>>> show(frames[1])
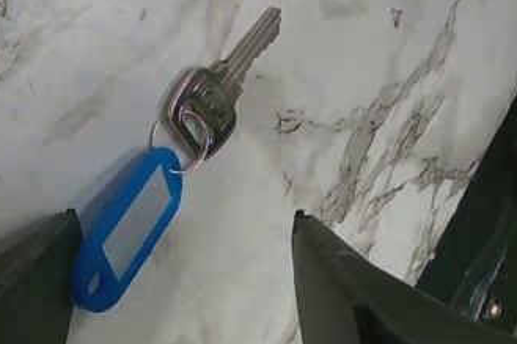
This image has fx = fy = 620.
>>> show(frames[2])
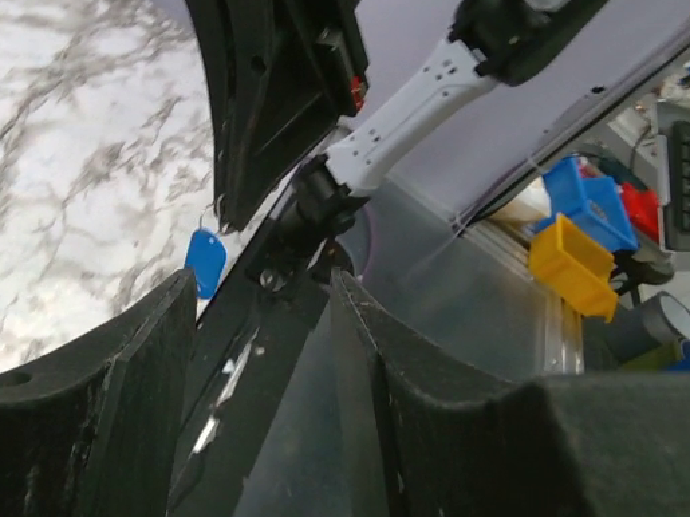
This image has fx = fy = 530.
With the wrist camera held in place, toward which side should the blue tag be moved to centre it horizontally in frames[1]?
right
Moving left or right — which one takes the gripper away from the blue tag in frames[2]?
right
